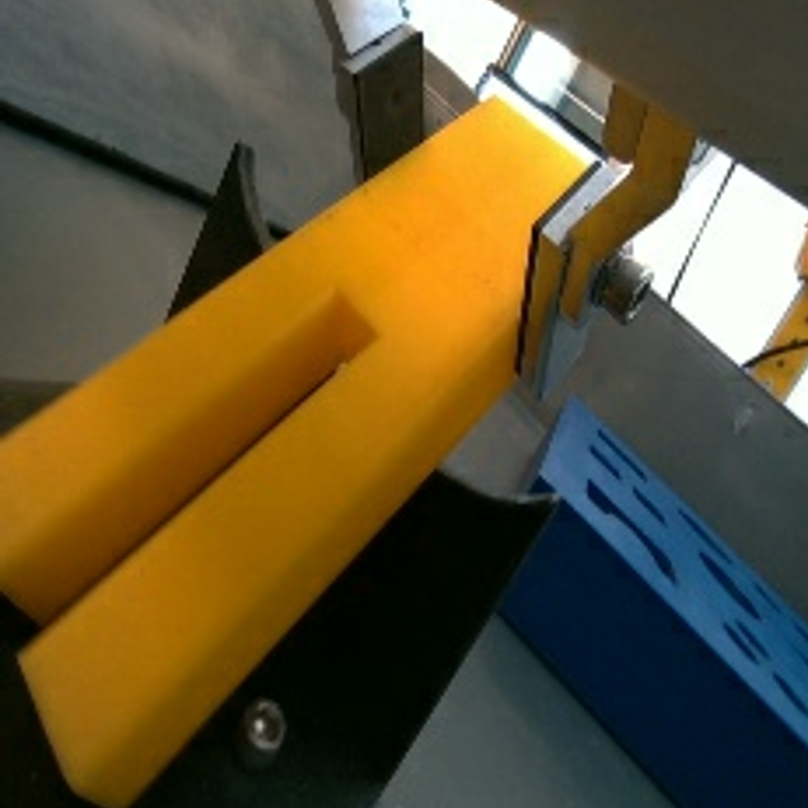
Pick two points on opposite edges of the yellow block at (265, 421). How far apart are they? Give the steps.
True size ≈ 5.4 cm
Edges: (164, 329), (379, 524)
Apparent size = sqrt((379 - 164)^2 + (524 - 329)^2) = 290 px
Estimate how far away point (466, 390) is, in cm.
11.1
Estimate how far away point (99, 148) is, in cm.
29.2
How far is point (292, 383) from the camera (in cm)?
11.6
